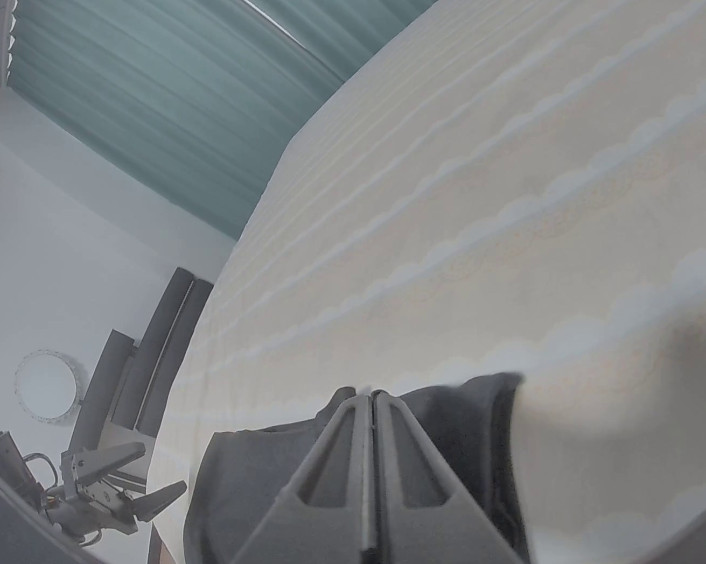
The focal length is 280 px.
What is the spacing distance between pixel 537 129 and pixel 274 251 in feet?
1.320

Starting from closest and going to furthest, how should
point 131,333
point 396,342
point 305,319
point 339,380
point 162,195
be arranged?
point 396,342, point 339,380, point 305,319, point 131,333, point 162,195

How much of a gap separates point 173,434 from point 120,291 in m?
1.898

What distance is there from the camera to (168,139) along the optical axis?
61.63 inches

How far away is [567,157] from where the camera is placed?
123 mm

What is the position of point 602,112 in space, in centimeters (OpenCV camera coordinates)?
(14.9, -9.8, 11.0)

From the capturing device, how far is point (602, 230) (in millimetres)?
97

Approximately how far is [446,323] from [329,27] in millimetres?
1514

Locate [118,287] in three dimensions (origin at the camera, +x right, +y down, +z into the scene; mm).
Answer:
(-1750, 77, 1728)

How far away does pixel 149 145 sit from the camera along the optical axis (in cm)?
159.1

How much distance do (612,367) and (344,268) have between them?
0.210 meters

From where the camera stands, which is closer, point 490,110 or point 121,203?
point 490,110

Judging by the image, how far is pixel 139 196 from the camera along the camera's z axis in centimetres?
181.7

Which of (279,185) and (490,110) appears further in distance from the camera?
(279,185)

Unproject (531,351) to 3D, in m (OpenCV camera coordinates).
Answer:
(0.075, 0.031, 0.105)

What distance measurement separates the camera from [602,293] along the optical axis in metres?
0.089

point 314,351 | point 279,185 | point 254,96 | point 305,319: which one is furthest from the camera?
point 254,96

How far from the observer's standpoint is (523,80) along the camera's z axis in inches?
6.89

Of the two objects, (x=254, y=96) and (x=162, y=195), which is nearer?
(x=254, y=96)

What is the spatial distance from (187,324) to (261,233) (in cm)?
166.9

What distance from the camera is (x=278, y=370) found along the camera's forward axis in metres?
0.260

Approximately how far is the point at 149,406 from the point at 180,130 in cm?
179.1

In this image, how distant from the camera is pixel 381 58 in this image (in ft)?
2.509
